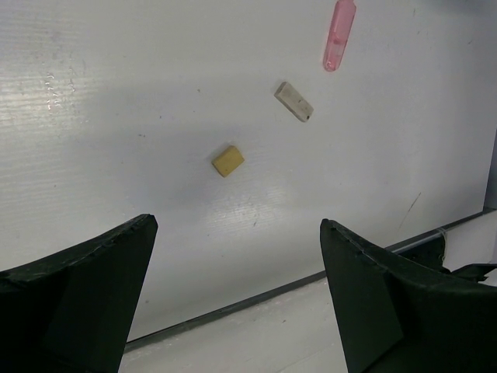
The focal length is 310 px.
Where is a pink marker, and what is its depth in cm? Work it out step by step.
Pixel: (339, 35)
Edge pixels: (328, 32), (348, 37)
Span in pixels = √((348 − 328)² + (37 − 32)²) = 21 px
Real span ≈ 2.6 cm
Distance from the camera = focal length × real span ÷ span in pixels = 310 × 2.6 ÷ 21 = 38.4 cm
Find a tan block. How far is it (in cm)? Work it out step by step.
Pixel: (227, 161)
Edge pixels: (216, 170), (239, 151)
Span in pixels = √((239 − 216)² + (170 − 151)²) = 30 px
Real span ≈ 3.5 cm
Distance from the camera = focal length × real span ÷ span in pixels = 310 × 3.5 ÷ 30 = 36.2 cm
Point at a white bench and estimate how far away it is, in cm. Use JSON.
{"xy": [102, 116], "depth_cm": 29.4}
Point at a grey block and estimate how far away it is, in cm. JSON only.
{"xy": [294, 102], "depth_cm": 37.3}
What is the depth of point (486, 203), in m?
0.672
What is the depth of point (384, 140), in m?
0.469
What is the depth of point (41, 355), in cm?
7.3
